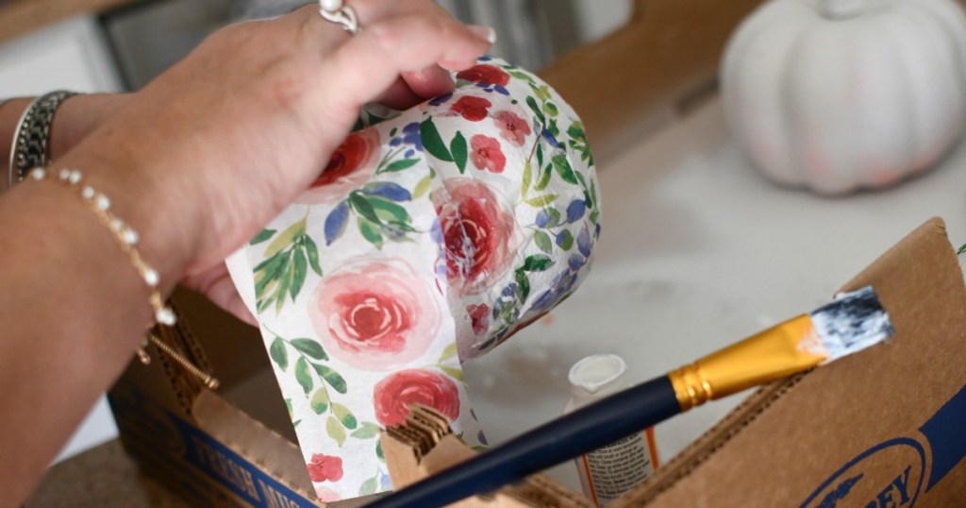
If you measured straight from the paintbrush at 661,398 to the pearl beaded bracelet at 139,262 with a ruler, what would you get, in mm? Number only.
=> 187
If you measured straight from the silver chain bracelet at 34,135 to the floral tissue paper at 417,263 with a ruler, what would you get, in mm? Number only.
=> 199
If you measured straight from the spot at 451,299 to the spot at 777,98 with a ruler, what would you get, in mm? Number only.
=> 345
